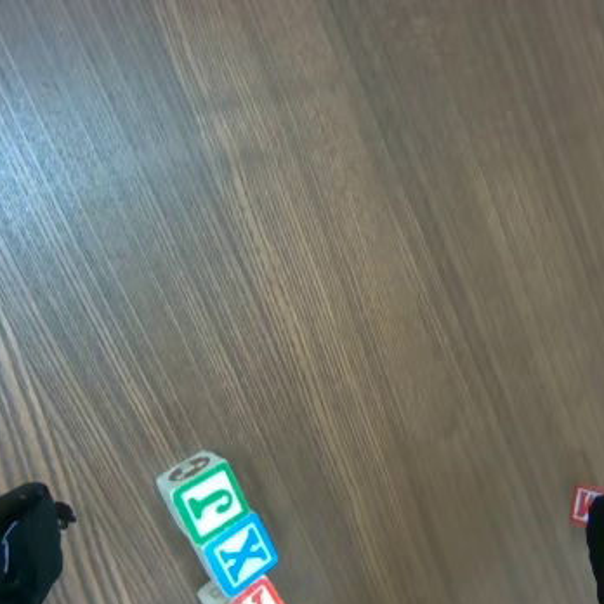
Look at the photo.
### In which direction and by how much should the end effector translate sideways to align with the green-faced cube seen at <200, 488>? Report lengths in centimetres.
Left: 6.1cm

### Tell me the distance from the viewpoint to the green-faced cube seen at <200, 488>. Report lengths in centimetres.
Roughly 25.8cm

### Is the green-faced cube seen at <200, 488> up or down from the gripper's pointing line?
Down

